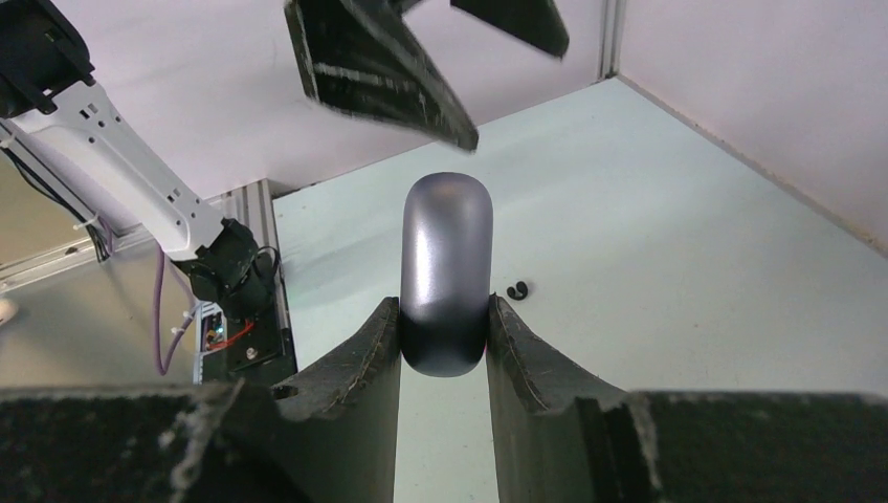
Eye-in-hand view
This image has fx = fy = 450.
Tell me the width of the object at column 447, row 236 in the real world. [inches] Answer in JSON.
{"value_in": 1.0}
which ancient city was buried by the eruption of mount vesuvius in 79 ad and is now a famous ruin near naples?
that was pompeii.
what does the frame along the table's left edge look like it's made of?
it looks like metal, probably aluminium.
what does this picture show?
a dark robot gripper is holding a shiny grey capsule-shaped object above a pale table, with part of a robot arm visible on the left.
Estimate depth: the object at column 447, row 236. [inches] Answer in JSON.
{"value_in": 4.8}
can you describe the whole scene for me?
it's a robot workspace with a mostly empty pale table and plain, light pinkish walls behind it. two dark gripper fingers pinch a smooth grey object with rounded ends, and another dark pointed gripper hangs at the top. on the left there's a white and black robot arm with some cables near its base, and a small black item sits on the table.
